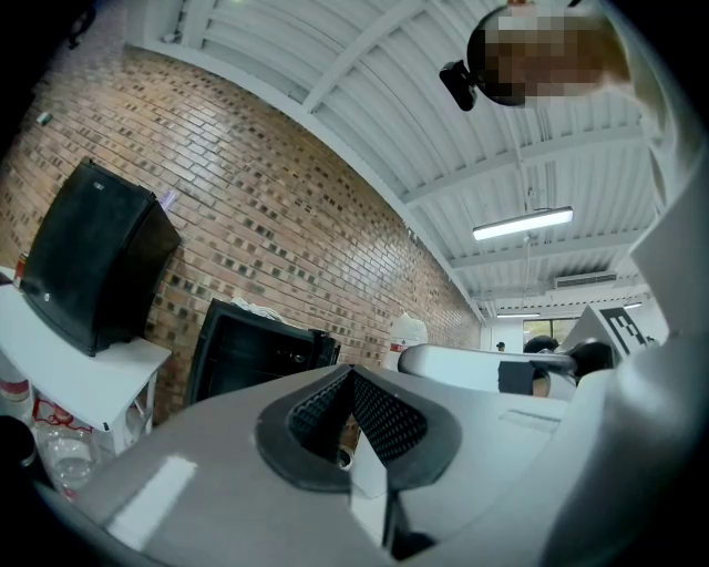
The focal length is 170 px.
Prompt: For this image, determine the depth of the surface at 412,325.
Response: roughly 112.7cm

Prompt: How far into the scene is the fridge at pixel 249,356, counting from the camera?
Response: roughly 64.9cm

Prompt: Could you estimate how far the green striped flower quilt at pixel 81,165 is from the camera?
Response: I can't spot any green striped flower quilt.

